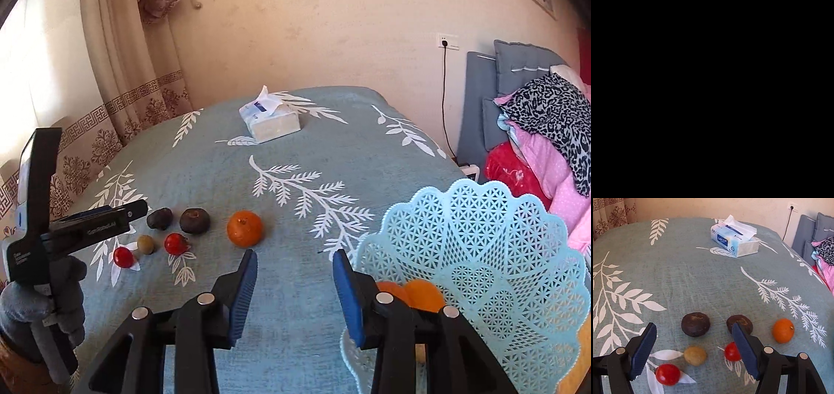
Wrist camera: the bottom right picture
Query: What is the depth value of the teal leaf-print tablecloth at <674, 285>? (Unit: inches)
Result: 9.4
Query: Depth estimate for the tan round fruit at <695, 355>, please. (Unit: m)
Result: 0.146
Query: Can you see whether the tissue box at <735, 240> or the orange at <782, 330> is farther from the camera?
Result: tissue box
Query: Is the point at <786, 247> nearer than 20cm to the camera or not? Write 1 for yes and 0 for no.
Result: 0
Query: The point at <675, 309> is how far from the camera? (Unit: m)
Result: 0.207
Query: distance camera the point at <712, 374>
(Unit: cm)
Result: 15.0
